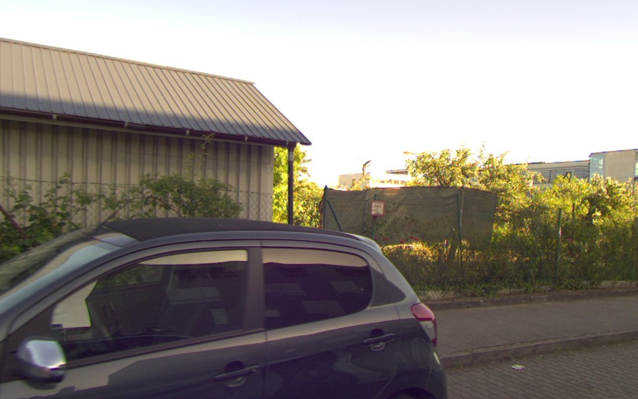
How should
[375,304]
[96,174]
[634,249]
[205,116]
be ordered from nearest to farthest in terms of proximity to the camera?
[375,304], [96,174], [205,116], [634,249]

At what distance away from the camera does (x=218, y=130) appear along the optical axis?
678 centimetres

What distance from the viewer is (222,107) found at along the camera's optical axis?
7.50m

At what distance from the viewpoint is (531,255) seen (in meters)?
9.44

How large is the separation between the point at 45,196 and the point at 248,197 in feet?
8.78

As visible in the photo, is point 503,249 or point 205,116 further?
point 503,249

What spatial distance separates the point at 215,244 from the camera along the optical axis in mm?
2515

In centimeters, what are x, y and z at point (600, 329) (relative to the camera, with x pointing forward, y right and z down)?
(684, 361, 160)

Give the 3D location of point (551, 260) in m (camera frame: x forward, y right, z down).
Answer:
(9.82, 4.25, 1.08)

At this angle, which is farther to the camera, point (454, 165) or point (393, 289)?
point (454, 165)

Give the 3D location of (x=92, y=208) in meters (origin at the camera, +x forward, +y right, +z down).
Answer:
(6.47, -2.77, 0.11)

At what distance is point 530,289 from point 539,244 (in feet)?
2.70

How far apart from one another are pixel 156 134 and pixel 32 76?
60.9 inches

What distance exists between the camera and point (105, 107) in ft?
20.7

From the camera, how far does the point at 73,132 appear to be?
6341 millimetres

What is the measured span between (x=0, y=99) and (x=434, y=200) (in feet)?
23.2

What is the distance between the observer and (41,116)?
5939mm

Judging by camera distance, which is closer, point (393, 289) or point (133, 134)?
point (393, 289)

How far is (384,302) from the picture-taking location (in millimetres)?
2986

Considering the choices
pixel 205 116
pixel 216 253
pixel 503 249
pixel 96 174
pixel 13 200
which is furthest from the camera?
pixel 503 249

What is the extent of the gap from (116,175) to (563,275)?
7.99 meters

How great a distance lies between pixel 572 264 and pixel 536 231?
113 centimetres

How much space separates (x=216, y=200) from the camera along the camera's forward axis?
669cm
